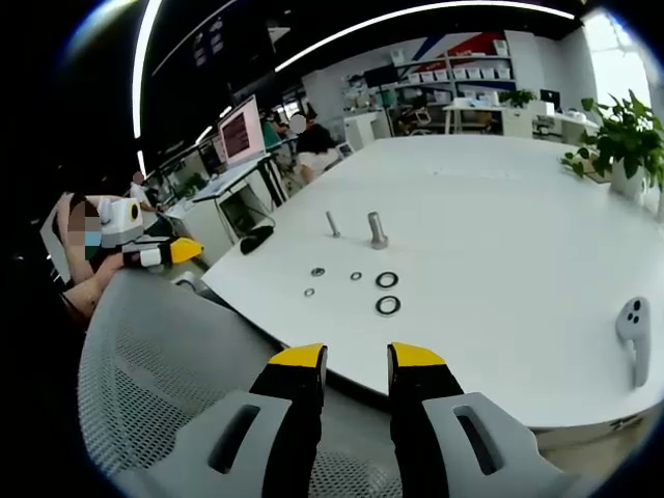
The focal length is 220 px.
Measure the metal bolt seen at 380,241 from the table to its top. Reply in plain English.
Its top is 6.6 cm up.

